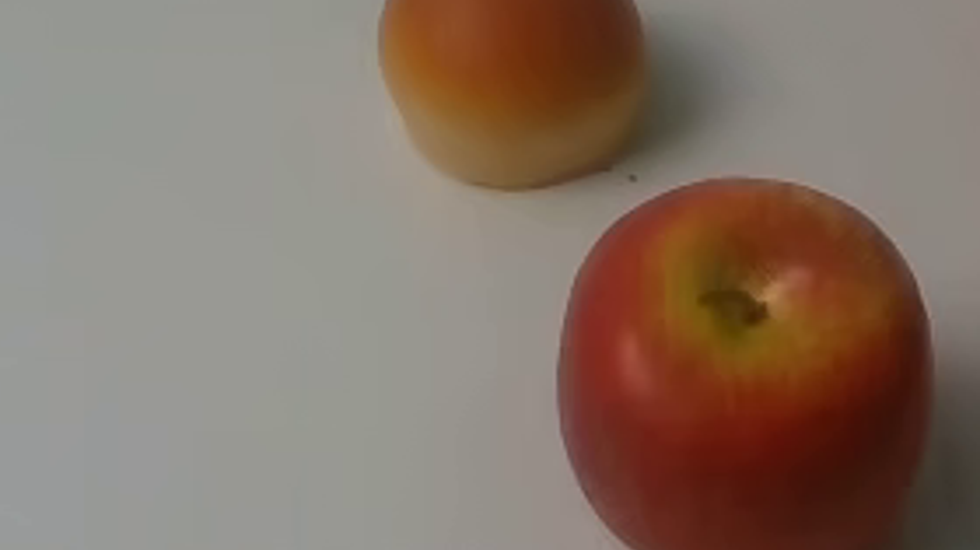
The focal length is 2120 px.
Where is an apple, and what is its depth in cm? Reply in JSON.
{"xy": [743, 380], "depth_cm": 42.3}
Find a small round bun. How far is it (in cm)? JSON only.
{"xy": [512, 50], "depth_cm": 52.4}
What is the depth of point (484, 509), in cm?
48.8
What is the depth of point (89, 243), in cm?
54.1
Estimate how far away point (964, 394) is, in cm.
51.0
